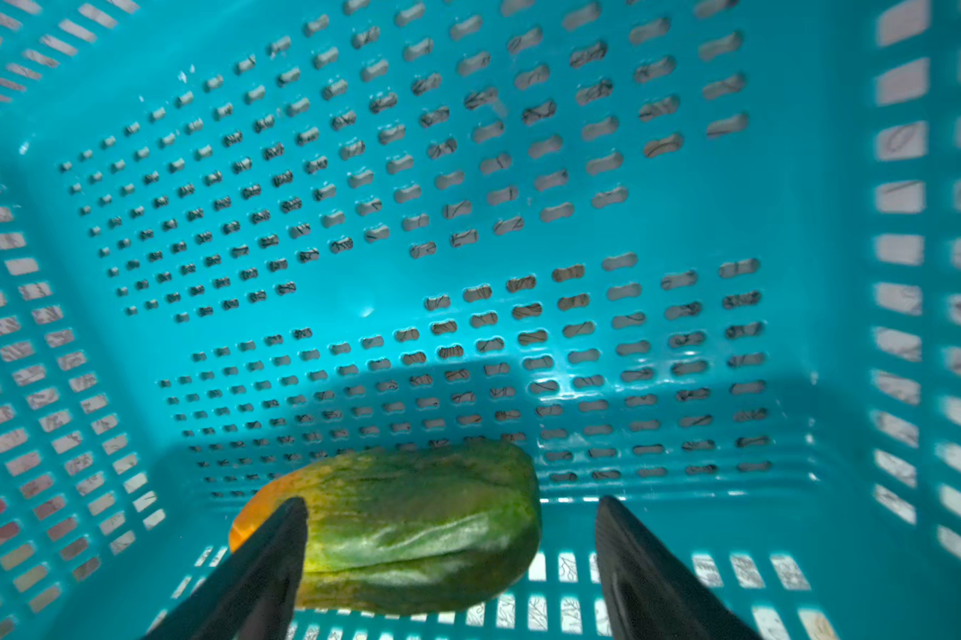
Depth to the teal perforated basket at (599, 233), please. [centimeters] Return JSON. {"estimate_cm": 11.0}
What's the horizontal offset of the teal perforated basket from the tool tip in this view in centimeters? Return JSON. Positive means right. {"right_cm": 4.6}
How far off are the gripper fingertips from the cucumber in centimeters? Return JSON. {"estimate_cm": 2.1}
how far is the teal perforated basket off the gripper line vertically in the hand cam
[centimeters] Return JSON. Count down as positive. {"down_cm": -5.8}
